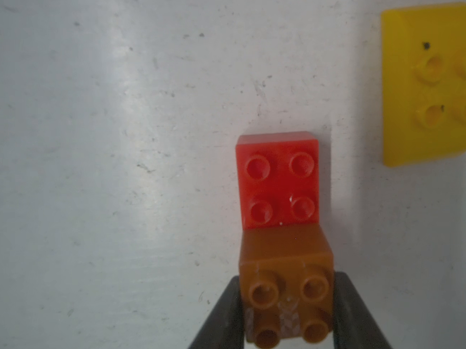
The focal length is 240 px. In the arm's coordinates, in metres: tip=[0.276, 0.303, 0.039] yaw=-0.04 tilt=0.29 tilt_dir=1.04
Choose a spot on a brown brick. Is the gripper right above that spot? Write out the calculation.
Brown brick: pixel (284, 259)
Going straight down, the gripper lands at: (278, 284)
Offset right in the image ≈ -0.001 m
Offset up in the image ≈ 0.019 m
Image right, in the arm's axes = (cos(yaw), sin(yaw)) = (cos(-0.04), sin(-0.04)) = (0.999, -0.040)
Image up, in the arm's axes = (-sin(yaw), cos(yaw)) = (0.040, 0.999)
Move = offset right × image right + offset up × image up = -0.001 × (0.999, -0.040) + 0.019 × (0.040, 0.999) = (0.000, 0.019) m
New position = tip + move = (0.276, 0.303) + (0.000, 0.019) = (0.276, 0.322) m
Distance to move = √(0.000² + 0.019²) = 0.019 m
Lined up (within 0.02 m)? 0.019 < 0.02, so yes
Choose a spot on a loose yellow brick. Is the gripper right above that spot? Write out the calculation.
Loose yellow brick: pixel (432, 84)
Going straight down, the gripper lands at: (278, 284)
Offset right in the image ≈ 0.058 m
Offset up in the image ≈ 0.072 m
Image right, in the arm's axes = (cos(yaw), sin(yaw)) = (cos(-0.04), sin(-0.04)) = (0.999, -0.040)
Image up, in the arm's axes = (-sin(yaw), cos(yaw)) = (0.040, 0.999)
Move = offset right × image right + offset up × image up = 0.058 × (0.999, -0.040) + 0.072 × (0.040, 0.999) = (0.061, 0.070) m
New position = tip + move = (0.276, 0.303) + (0.061, 0.070) = (0.337, 0.373) m
Distance to move = √(0.061² + 0.070²) = 0.093 m
Lined up (within 0.02 m)? 0.093 ≥ 0.02, so no
